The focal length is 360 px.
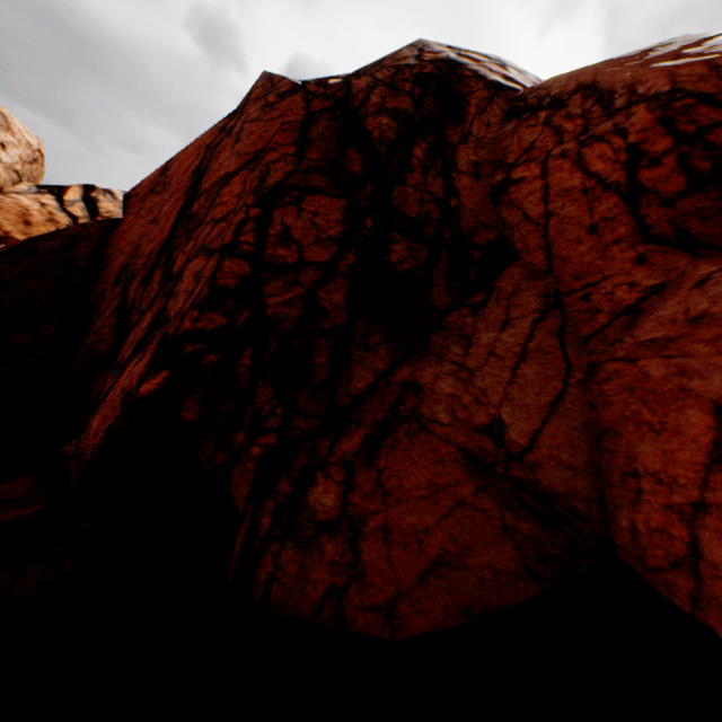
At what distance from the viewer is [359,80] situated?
7.70 metres

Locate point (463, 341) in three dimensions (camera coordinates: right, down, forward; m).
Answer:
(1.57, -0.30, 5.56)

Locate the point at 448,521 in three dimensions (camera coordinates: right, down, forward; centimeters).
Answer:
(96, 177, 398)

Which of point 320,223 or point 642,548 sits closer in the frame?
point 642,548

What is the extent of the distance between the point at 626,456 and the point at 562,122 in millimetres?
5755

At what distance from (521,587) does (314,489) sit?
7.80ft

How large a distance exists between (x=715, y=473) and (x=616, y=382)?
4.71ft

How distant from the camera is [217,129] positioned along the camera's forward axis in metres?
10.4

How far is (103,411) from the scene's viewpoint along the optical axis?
17.5 feet

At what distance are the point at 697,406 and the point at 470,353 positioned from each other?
2.56 metres

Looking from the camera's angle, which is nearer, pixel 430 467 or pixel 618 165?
pixel 430 467

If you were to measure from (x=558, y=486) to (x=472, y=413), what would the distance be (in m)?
1.30

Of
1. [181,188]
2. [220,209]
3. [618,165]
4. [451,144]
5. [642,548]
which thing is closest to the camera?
[642,548]

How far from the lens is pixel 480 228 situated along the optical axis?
680 cm

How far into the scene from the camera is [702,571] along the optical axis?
9.89 feet

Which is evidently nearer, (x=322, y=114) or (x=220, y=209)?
(x=220, y=209)

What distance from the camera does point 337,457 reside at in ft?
15.2

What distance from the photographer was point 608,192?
539 cm

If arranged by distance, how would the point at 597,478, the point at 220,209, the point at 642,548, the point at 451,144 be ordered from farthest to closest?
the point at 451,144, the point at 220,209, the point at 597,478, the point at 642,548

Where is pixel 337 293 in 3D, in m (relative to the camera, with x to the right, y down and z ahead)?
(-0.36, -1.03, 5.56)

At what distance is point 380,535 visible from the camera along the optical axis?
391 cm

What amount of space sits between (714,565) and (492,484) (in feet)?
6.23

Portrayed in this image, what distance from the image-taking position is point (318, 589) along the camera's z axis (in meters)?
3.66
